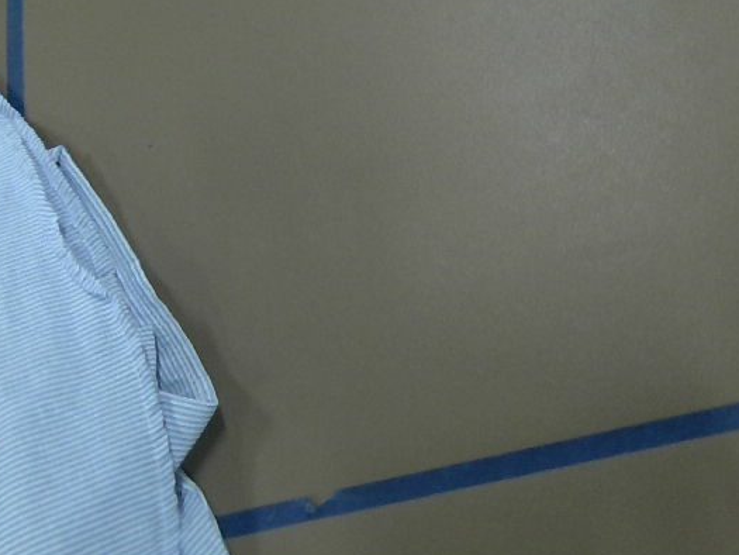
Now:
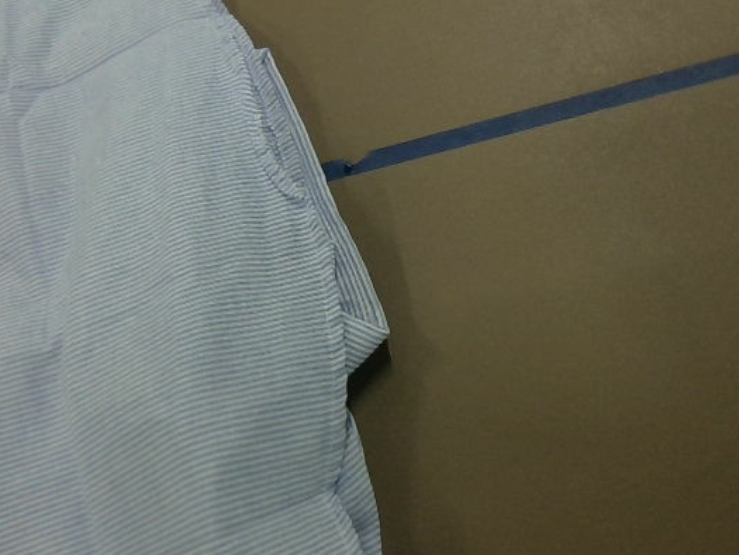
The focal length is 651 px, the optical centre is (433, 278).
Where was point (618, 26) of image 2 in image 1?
[618, 352]
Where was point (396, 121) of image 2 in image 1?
[365, 456]
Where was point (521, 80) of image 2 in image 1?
[507, 415]
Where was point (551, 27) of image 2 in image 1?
[540, 347]
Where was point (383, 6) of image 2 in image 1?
[350, 301]
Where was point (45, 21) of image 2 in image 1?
out of view
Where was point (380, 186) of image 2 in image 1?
[348, 540]
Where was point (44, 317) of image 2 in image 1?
out of view
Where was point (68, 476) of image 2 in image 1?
out of view
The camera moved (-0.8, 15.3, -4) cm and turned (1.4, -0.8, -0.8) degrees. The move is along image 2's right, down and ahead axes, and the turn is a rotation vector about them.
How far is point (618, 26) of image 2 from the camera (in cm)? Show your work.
Match in image 1: (618, 352)
Lens distortion: small
Corrected for the turn = (618, 352) rotated by (-1.4, 0.8, 0.8) degrees = (627, 371)
Parallax in y = 371 - 26 = 345 px
Pixels from centre = 371 - 278 = 93 px
Depth = (focal length × move down - pixels from centre × move ahead) / parallax = (651 × 15.3 - 93 × (-4)) / 345 = (9960.3 - (-372)) / 345 = 10332.3 / 345 = 29.9 cm
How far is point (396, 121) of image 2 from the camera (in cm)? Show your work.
Match in image 1: (365, 456)
Lens distortion: small
Corrected for the turn = (365, 456) rotated by (-1.4, 0.8, 0.8) degrees = (371, 472)
Parallax in y = 472 - 121 = 351 px
Pixels from centre = 472 - 278 = 194 px
Depth = (focal length × move down - pixels from centre × move ahead) / parallax = (651 × 15.3 - 194 × (-4)) / 351 = (9960.3 - (-776)) / 351 = 10736.3 / 351 = 30.6 cm
